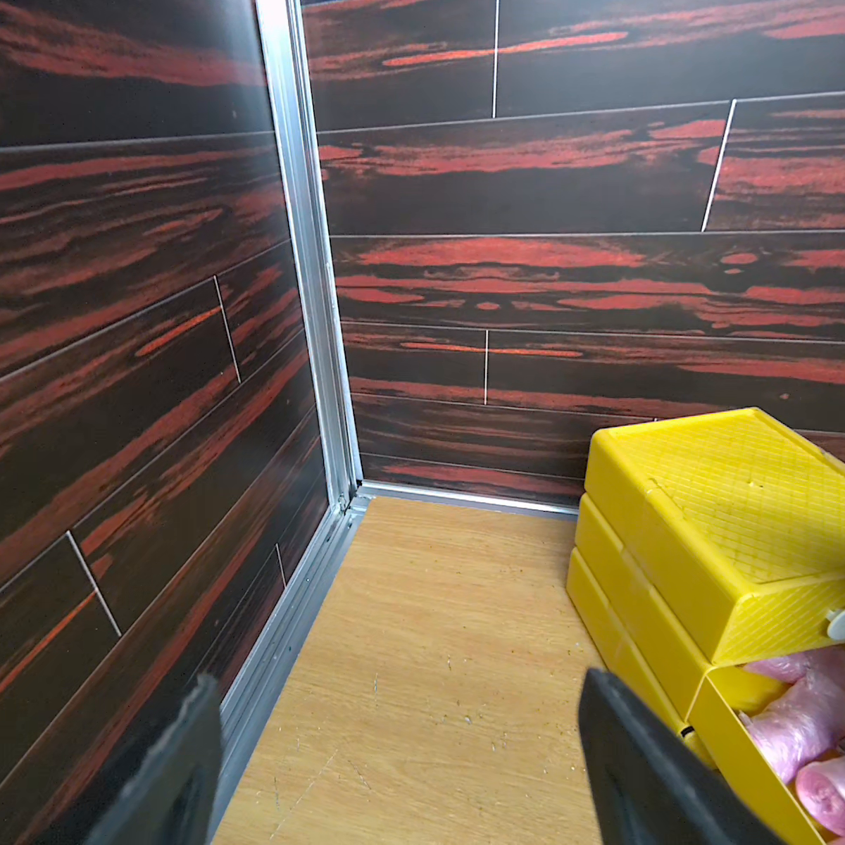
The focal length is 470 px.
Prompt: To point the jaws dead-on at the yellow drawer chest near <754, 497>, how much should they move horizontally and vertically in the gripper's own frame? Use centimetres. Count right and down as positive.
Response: [29.4, 13.3]

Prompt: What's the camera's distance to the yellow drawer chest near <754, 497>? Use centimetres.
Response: 38.5

